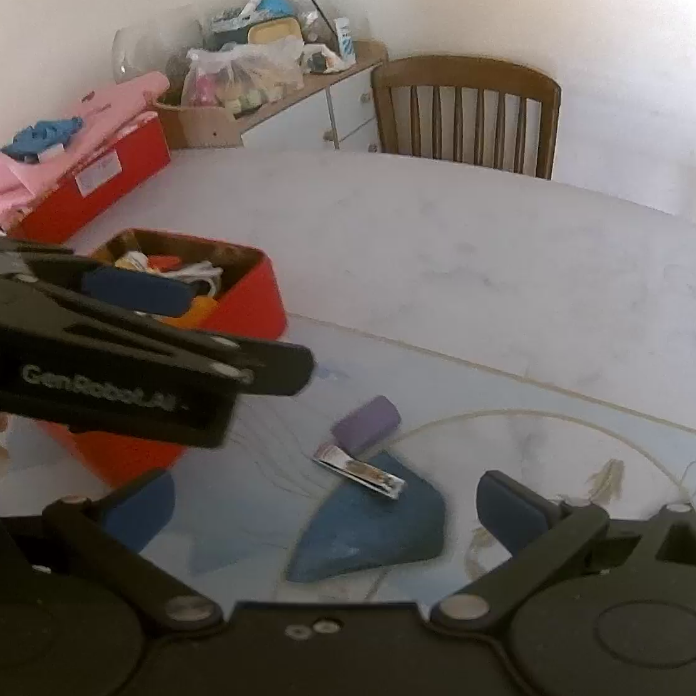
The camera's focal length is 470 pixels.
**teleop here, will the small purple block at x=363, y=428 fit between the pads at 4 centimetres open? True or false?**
true

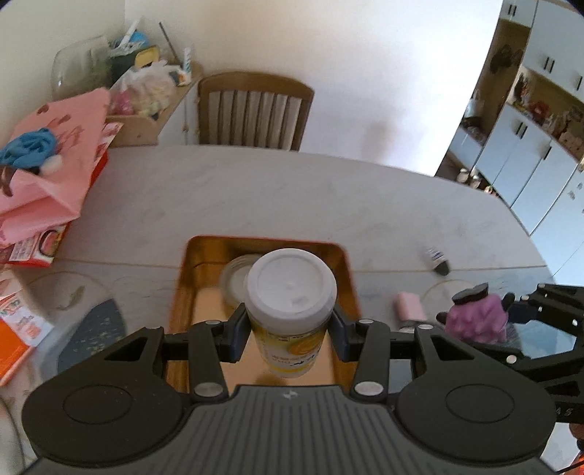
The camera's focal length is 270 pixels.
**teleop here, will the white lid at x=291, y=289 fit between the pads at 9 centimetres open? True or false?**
true

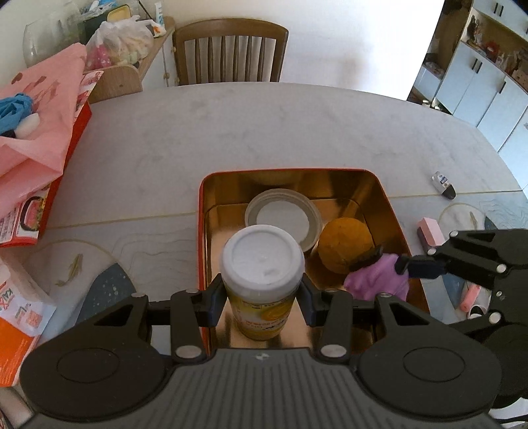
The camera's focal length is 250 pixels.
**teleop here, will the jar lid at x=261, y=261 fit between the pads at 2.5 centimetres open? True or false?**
false

